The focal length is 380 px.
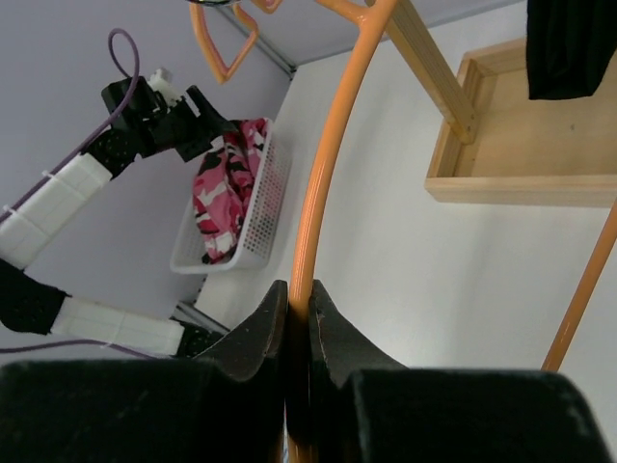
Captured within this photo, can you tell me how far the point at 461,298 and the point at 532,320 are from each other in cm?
8.8

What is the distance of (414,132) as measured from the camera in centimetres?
66.2

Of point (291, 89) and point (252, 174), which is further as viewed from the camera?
point (291, 89)

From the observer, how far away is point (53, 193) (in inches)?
20.43

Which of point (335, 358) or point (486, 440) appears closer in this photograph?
point (486, 440)

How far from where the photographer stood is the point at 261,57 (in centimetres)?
105.0

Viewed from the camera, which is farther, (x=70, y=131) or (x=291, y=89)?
(x=291, y=89)

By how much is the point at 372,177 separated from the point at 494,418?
2.215 feet

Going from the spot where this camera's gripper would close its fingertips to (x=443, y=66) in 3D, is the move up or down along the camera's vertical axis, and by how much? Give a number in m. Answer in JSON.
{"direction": "up", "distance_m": 0.240}

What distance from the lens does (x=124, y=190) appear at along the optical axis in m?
0.863

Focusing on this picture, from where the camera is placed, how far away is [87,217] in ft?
2.687

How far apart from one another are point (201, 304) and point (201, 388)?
929 mm

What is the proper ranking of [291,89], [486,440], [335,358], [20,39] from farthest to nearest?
[291,89], [20,39], [335,358], [486,440]

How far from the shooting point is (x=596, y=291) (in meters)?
0.403

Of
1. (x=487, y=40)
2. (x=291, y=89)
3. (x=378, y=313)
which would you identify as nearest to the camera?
(x=378, y=313)

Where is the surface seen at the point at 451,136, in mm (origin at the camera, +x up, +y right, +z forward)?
(145, 212, 555)

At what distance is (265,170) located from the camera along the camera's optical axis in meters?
0.775

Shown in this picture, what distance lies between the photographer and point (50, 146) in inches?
29.56

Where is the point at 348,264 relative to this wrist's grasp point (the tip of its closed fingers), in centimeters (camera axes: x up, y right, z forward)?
(-3.1, 7.2, 50.1)

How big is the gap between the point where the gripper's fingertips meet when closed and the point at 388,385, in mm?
116

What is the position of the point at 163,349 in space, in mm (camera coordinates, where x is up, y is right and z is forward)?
(-192, -242, 627)

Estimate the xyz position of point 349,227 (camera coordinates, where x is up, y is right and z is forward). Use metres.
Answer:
(0.014, 0.074, 0.681)

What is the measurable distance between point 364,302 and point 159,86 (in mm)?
517

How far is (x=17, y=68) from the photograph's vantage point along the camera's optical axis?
2.295 feet

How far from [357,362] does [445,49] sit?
0.753 meters

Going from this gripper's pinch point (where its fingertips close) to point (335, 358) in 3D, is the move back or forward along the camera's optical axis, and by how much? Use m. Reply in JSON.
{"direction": "back", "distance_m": 0.070}

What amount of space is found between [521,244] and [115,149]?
58.6 centimetres
